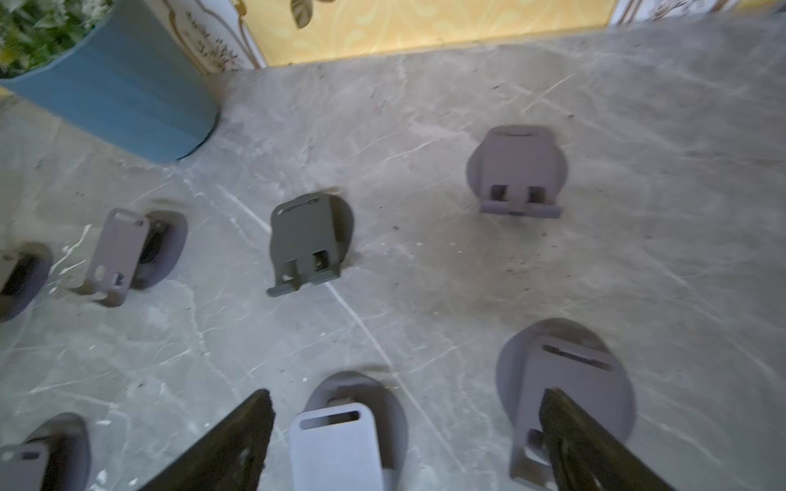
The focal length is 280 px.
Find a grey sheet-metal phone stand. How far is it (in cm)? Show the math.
Position in the image: (517, 166)
Opposite edges: (467, 166), (566, 174)
Span in pixels = sqrt((566 - 467)^2 + (174 - 166)^2) = 99 px
Actual span: about 8.7 cm
Distance from the camera = focal length * actual span / span in pixels = 280 * 8.7 / 99 = 24.6 cm
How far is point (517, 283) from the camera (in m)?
0.220
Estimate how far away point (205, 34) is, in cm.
36.3
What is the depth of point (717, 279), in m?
0.198
